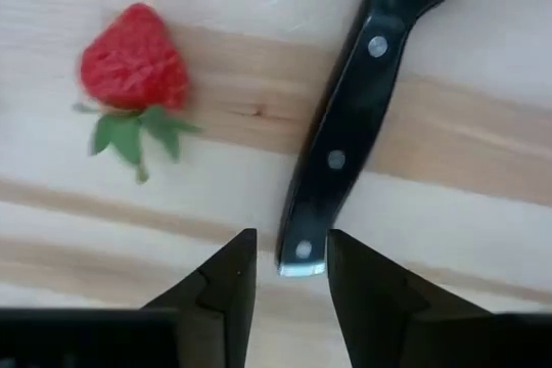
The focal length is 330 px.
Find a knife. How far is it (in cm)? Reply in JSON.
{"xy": [343, 133], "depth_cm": 11.2}
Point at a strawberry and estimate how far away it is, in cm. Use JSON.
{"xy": [133, 75], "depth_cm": 9.4}
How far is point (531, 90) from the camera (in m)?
0.115
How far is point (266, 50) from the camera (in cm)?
11.3
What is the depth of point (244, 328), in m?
0.079
